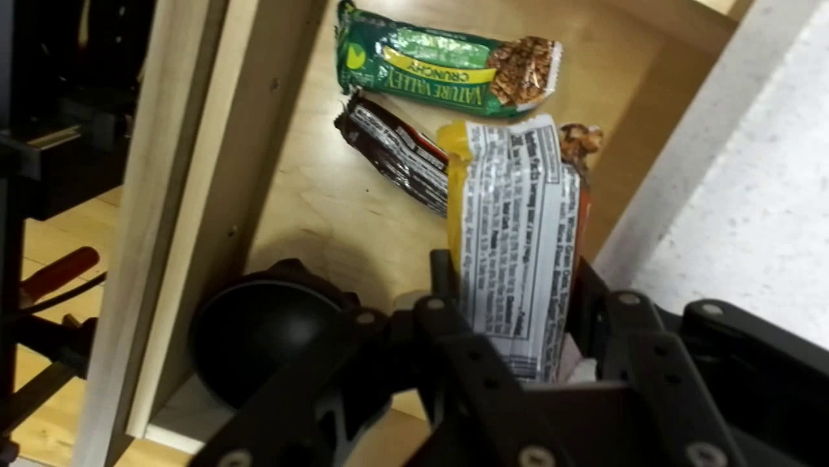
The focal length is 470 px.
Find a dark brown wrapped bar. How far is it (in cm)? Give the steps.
Position in the image: (398, 159)
Opposite edges: (384, 175), (417, 131)
Size in pixels = √((417 - 384)² + (175 - 131)²) = 55 px
Physical size ≈ 3.5 cm
Distance = focal length × physical size / size in pixels = 470 × 3.5 / 55 = 29.9 cm
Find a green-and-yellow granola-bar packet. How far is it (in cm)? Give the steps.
Position in the image: (447, 67)
Opposite edges: (336, 45), (555, 87)
Size in pixels = √((555 - 336)² + (87 - 45)²) = 223 px
Physical size ≈ 13.4 cm
Distance = focal length × physical size / size in pixels = 470 × 13.4 / 223 = 28.2 cm
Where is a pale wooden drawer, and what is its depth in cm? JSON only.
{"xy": [317, 201], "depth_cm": 33.9}
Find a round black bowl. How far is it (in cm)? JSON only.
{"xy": [269, 331], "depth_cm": 36.2}
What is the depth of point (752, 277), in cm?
17.8
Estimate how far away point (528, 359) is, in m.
0.153
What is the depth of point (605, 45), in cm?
29.2
